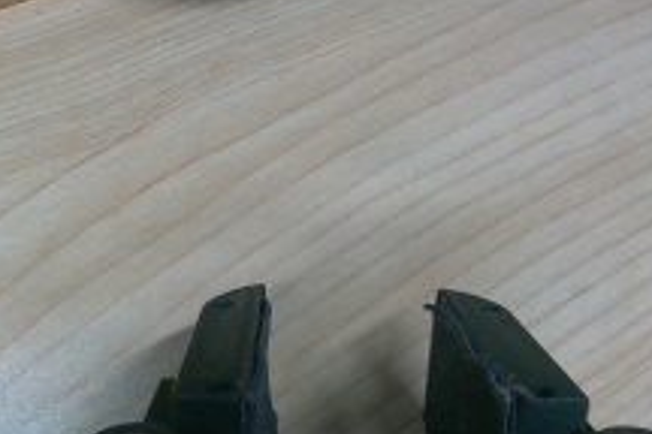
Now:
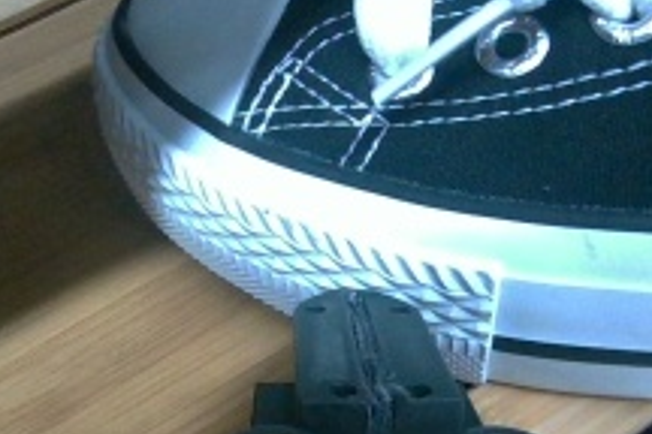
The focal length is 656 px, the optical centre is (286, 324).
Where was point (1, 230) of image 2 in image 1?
out of view
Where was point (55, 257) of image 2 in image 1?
out of view
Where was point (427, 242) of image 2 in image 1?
out of view
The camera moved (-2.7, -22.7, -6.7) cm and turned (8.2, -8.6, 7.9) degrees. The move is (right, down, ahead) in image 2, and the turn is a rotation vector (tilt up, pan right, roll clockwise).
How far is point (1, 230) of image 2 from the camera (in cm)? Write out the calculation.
Match in image 1: out of view, so can't triangulate
Depth by eye: about 15.4 cm
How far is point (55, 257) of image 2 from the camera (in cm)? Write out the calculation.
Match in image 1: out of view, so can't triangulate
Depth by eye: about 14.6 cm
